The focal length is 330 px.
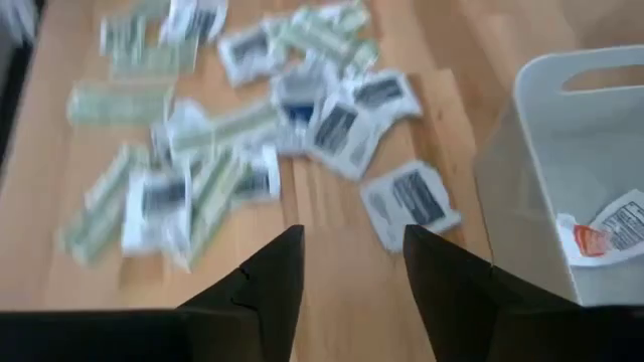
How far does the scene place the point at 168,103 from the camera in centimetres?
26.1

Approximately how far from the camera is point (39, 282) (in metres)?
0.217

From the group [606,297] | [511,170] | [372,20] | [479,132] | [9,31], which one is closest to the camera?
[511,170]

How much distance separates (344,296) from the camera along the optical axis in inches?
7.89

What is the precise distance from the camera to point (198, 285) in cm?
20.9

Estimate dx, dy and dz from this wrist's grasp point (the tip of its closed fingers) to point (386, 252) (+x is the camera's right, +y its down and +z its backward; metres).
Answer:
(0.027, 0.028, -0.099)

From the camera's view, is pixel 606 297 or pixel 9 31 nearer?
pixel 606 297

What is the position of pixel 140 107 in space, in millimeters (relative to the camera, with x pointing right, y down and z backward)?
(-152, -60, -262)

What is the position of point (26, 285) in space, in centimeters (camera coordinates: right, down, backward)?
(-20.3, 7.0, -21.7)

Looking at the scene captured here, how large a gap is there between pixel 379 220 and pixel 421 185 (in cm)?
3.7

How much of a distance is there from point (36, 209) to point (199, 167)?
0.422 ft

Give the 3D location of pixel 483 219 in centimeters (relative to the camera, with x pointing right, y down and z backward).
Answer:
(10.1, 2.5, -21.1)

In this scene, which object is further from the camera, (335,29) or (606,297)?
(335,29)

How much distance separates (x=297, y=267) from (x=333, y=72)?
0.201 m

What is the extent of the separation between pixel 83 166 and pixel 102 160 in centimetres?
1.5

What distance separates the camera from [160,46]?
28.2 centimetres

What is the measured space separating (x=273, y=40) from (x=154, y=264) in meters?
0.196

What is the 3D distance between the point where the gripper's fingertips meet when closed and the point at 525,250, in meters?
0.097

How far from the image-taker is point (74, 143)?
0.256 metres

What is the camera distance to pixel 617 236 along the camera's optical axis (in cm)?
19.3

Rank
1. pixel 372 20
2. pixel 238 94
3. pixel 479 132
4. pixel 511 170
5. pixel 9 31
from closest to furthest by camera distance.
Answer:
pixel 511 170, pixel 479 132, pixel 238 94, pixel 372 20, pixel 9 31

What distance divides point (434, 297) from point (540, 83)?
14.8cm

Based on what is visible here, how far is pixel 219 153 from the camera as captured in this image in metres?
0.231

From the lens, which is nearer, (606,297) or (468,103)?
(606,297)

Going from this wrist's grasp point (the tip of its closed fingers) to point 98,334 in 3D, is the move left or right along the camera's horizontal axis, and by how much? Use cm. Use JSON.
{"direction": "left", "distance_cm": 3.5}

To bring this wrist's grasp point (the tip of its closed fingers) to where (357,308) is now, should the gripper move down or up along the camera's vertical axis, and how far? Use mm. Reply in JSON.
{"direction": "down", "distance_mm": 59}

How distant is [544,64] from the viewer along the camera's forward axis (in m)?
0.159
